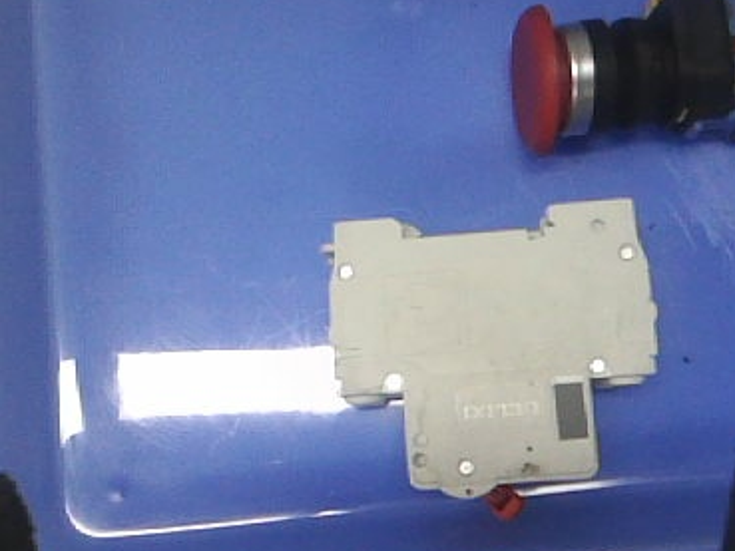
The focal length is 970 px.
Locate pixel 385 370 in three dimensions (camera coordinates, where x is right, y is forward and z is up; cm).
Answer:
(0.4, 23.3, -2.3)

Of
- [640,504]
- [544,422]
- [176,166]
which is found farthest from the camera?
[176,166]

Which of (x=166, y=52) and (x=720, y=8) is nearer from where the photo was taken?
(x=720, y=8)

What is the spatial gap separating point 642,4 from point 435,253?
104 mm

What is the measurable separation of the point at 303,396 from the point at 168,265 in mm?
53

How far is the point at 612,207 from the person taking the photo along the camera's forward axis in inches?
9.28

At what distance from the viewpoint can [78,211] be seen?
0.912 feet

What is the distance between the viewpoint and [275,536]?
258 mm

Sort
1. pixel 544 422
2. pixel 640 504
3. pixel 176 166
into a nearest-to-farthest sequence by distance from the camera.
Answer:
pixel 544 422 < pixel 640 504 < pixel 176 166

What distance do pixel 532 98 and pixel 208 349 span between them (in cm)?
11.1

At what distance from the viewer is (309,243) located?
275 millimetres

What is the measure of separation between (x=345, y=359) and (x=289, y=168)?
70 millimetres

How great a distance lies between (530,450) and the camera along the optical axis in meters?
0.228

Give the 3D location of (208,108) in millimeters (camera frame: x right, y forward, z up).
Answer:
(-46, 283, 48)

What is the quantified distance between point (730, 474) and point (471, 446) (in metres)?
0.078

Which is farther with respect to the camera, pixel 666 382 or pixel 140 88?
pixel 140 88

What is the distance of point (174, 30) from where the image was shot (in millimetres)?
288

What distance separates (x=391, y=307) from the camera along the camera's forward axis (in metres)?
0.235

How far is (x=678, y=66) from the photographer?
24.6 cm

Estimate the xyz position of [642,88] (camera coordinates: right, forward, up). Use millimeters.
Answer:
(69, 248, 47)

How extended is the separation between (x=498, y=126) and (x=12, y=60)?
5.39 inches

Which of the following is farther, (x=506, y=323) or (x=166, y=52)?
(x=166, y=52)

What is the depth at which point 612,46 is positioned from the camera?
0.247 meters
